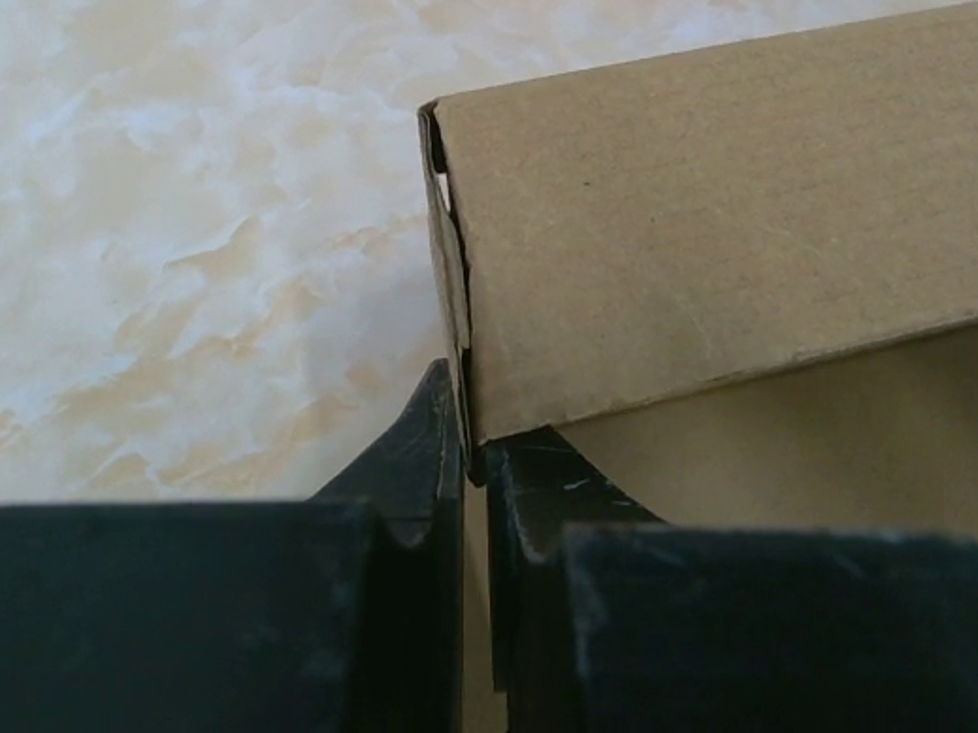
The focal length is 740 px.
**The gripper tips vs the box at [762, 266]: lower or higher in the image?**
In the image, the gripper tips appear lower than the box at [762, 266].

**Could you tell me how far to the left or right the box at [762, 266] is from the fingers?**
4.4 cm right, more or less.

